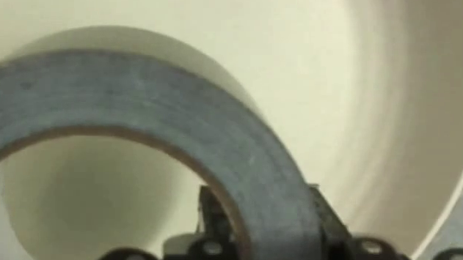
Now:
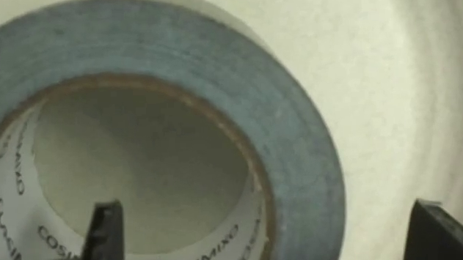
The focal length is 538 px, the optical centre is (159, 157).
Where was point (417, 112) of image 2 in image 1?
[350, 60]
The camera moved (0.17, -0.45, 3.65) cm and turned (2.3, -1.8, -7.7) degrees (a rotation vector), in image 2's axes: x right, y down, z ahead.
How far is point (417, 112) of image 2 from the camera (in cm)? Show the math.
In image 1: (350, 60)
Lens distortion: small
Without the rotation = (350, 60) rotated by (-2.3, 1.8, 7.7) degrees = (378, 109)
Disparity in x = 378 - 417 = -39 px
Pixels from centre = 378 - 159 = 219 px
Depth = (focal length * move right - pixels from centre * move ahead) / disparity = (538 * 0.17 - 219 * 3.65) / (-39) = (91.46 - 799.35) / (-39) = -707.89 / (-39) = 18.2 cm
